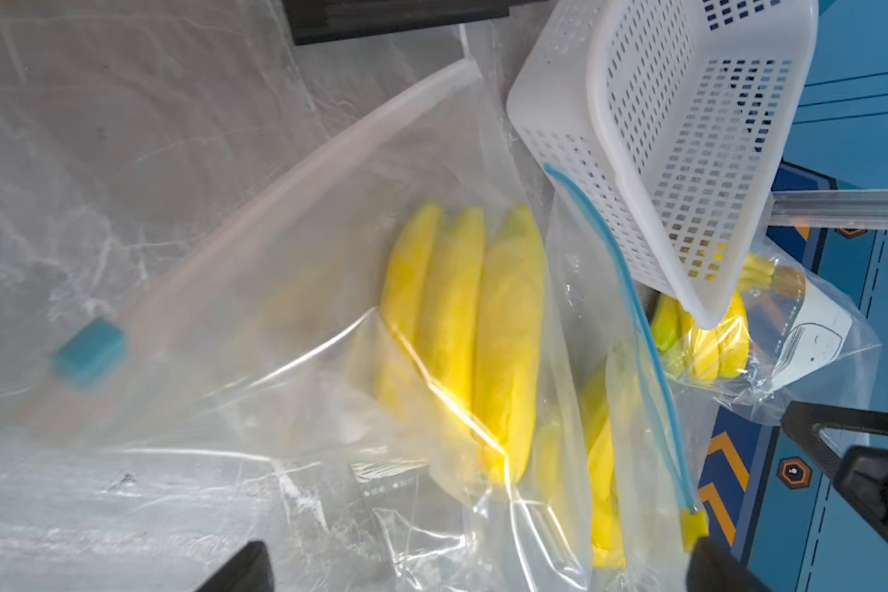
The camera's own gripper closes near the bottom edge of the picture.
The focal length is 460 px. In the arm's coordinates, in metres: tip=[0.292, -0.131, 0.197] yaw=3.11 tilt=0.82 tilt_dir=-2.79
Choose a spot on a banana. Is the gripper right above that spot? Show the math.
Banana: pixel (509, 318)
Where the gripper would land: (216, 361)
Error right in the image: about 0.120 m
Error up in the image: about 0.013 m
Image right, in the arm's axes = (cos(yaw), sin(yaw)) = (cos(3.11), sin(3.11)) = (-1.000, 0.032)
Image up, in the arm's axes = (-sin(yaw), cos(yaw)) = (-0.032, -1.000)
Move = error right * image right + error up * image up = 0.120 * (-1.000, 0.032) + 0.013 * (-0.032, -1.000) = (-0.120, -0.009) m
Target = tip + move = (0.292, -0.131) + (-0.120, -0.009) = (0.172, -0.140) m
Distance to move = sqrt((-0.120)^2 + (-0.009)^2) = 0.120 m
Lined up (within 0.02 m)? 0.120 >= 0.02, so no
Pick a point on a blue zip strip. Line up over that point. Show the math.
Blue zip strip: pixel (587, 205)
Where the gripper would land: (216, 361)
Error right in the image: about 0.236 m
Error up in the image: about 0.068 m
Image right, in the arm's axes = (cos(yaw), sin(yaw)) = (cos(3.11), sin(3.11)) = (-1.000, 0.032)
Image up, in the arm's axes = (-sin(yaw), cos(yaw)) = (-0.032, -1.000)
Move = error right * image right + error up * image up = 0.236 * (-1.000, 0.032) + 0.068 * (-0.032, -1.000) = (-0.238, -0.060) m
Target = tip + move = (0.292, -0.131) + (-0.238, -0.060) = (0.054, -0.191) m
Distance to move = sqrt((-0.238)^2 + (-0.060)^2) = 0.245 m
Lined up already (within 0.02 m)? 0.245 >= 0.02, so no
